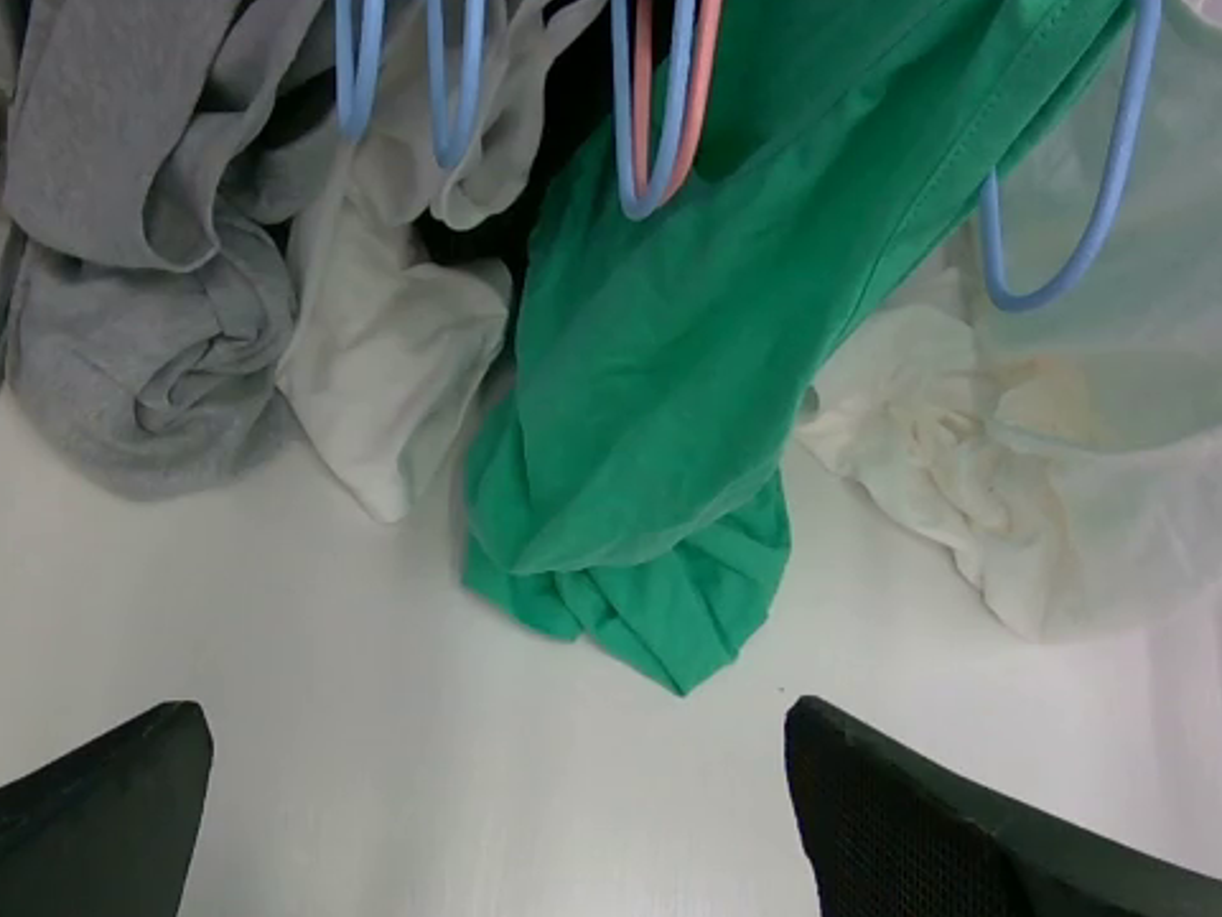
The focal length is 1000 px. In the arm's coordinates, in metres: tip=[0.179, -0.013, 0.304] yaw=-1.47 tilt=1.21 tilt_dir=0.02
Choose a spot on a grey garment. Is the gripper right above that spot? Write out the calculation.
Grey garment: pixel (143, 370)
Where the gripper would land: (343, 857)
Gap right in the image ≈ -0.096 m
Gap up in the image ≈ 0.192 m
Image right, in the arm's axes = (cos(yaw), sin(yaw)) = (cos(-1.47), sin(-1.47)) = (0.101, -0.995)
Image up, in the arm's axes = (-sin(yaw), cos(yaw)) = (0.995, 0.101)
Move = gap right * image right + gap up * image up = -0.096 * (0.101, -0.995) + 0.192 * (0.995, 0.101) = (0.181, 0.115) m
New position = tip + move = (0.179, -0.013) + (0.181, 0.115) = (0.360, 0.102) m
Length of the move = sqrt(0.181^2 + 0.115^2) = 0.214 m
Lined up (within 0.02 m)? 0.214 >= 0.02, so no
